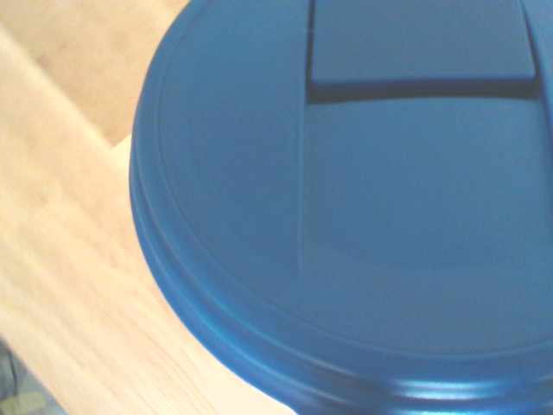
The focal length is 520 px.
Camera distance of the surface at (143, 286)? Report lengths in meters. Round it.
0.39 m

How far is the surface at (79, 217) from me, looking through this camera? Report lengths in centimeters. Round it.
38 cm

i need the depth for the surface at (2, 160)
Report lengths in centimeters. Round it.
38 cm

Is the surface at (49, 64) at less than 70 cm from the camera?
yes

